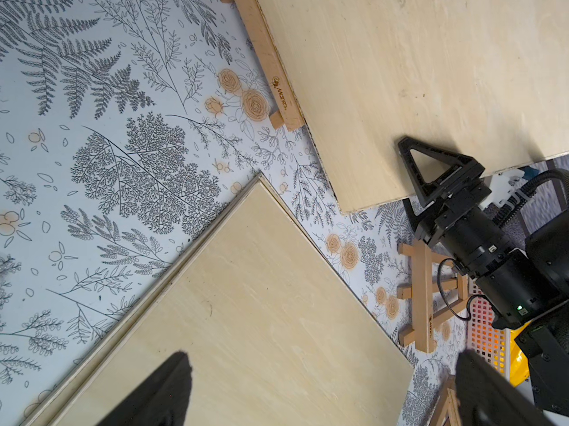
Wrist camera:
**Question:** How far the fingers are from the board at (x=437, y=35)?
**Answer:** 12.0 in

